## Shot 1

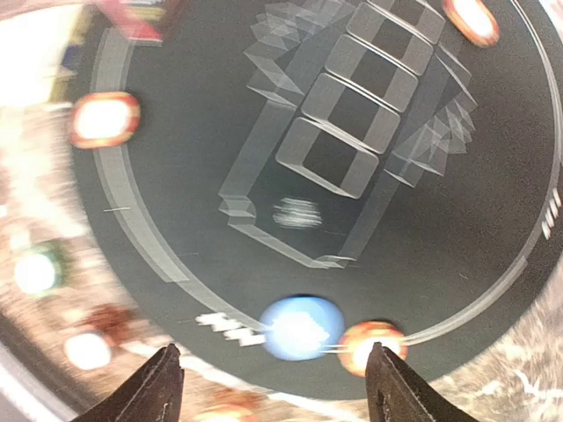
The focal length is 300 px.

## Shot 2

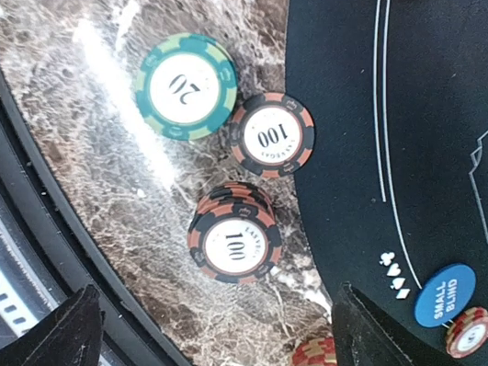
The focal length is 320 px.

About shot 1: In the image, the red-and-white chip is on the left.
